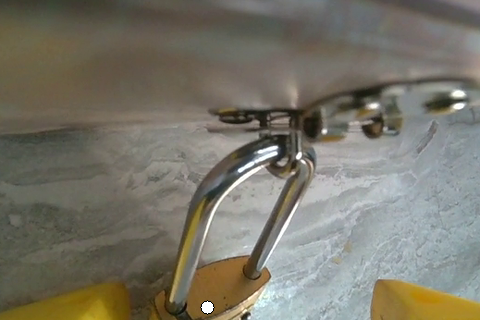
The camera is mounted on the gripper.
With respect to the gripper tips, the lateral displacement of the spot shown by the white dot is 1.0 cm to the left.
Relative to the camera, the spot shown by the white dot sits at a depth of 9.0 cm.
